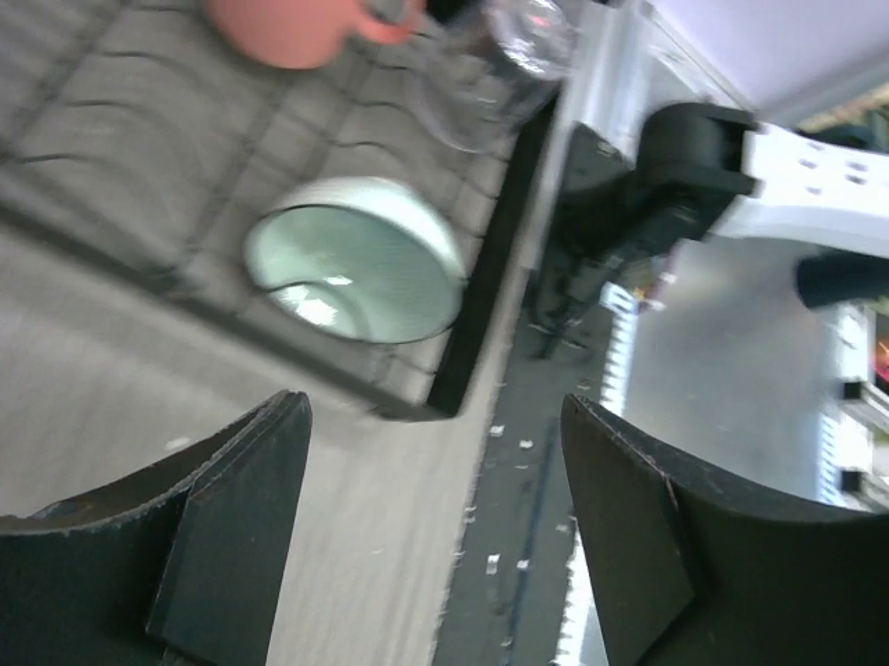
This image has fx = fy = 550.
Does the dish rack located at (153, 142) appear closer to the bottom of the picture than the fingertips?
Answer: no
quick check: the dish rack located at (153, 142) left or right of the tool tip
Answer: left
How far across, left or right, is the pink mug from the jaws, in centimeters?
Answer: left by 8.6
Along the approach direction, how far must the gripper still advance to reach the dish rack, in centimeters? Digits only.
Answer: 19.3
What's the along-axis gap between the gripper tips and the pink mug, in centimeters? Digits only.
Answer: 24.3
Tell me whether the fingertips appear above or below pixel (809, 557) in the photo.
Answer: above
